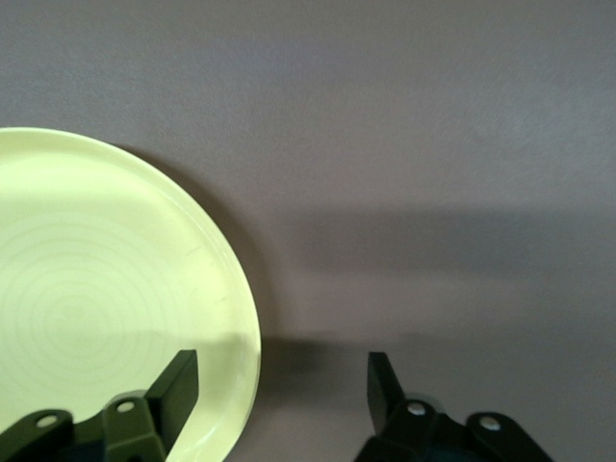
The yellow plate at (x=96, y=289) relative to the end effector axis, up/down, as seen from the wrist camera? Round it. Just 3 cm up.
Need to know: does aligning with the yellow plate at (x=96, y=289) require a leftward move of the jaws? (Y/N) Y
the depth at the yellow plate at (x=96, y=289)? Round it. About 17 cm from the camera.
